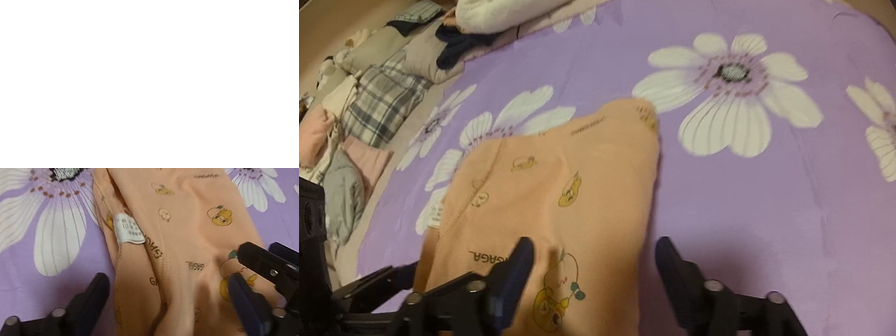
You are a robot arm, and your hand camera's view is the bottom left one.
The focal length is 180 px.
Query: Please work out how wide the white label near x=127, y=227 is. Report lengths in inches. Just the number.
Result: 0.8
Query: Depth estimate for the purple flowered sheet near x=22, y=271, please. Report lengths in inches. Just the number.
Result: 4.7
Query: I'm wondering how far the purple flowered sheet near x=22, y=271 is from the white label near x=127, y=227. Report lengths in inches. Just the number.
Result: 4.3
